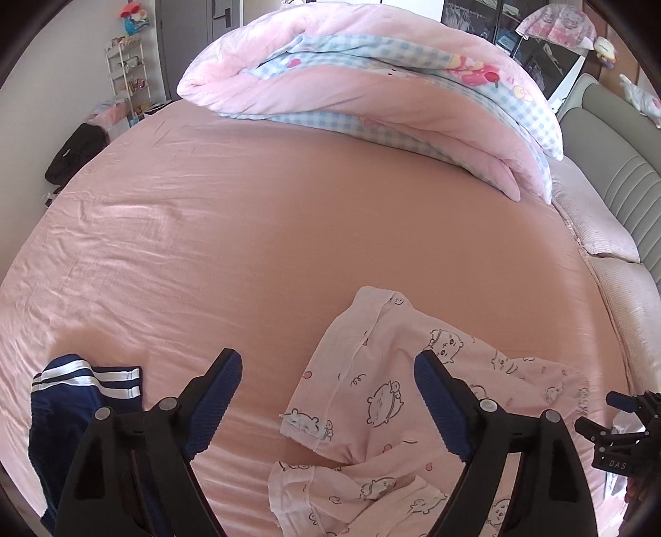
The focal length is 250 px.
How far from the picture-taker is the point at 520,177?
44.2cm

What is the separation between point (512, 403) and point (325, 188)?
415 mm

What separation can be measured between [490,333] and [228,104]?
649mm

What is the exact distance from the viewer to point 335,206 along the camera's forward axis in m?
0.384

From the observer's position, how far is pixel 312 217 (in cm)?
36.6

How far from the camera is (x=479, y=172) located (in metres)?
0.478

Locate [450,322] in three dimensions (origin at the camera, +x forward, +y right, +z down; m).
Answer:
(0.282, 0.149, 0.049)

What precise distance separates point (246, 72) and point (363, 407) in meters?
0.642

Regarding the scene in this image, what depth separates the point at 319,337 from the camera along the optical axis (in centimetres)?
26.3

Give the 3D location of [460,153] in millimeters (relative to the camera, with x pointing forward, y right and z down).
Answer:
(454, 295, -286)

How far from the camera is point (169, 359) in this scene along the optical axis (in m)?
0.231

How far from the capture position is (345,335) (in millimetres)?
229

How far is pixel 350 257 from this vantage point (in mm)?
328

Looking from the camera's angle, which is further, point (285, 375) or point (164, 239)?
point (164, 239)

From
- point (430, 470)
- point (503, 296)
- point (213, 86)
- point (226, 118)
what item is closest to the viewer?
point (430, 470)

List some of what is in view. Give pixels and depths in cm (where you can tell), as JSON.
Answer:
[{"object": "black bag", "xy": [79, 149]}, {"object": "pink bed sheet", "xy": [248, 231], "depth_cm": 34.3}, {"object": "grey padded headboard", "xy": [620, 165]}]

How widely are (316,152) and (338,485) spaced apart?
1.796 ft
